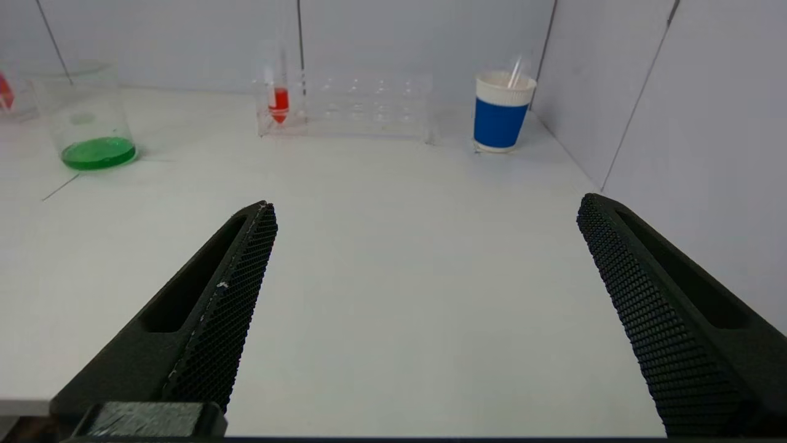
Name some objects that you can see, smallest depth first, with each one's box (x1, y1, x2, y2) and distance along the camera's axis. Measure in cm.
1. clear beaker: [28, 62, 136, 170], 40.7 cm
2. blue white paper cup: [473, 71, 537, 153], 50.4 cm

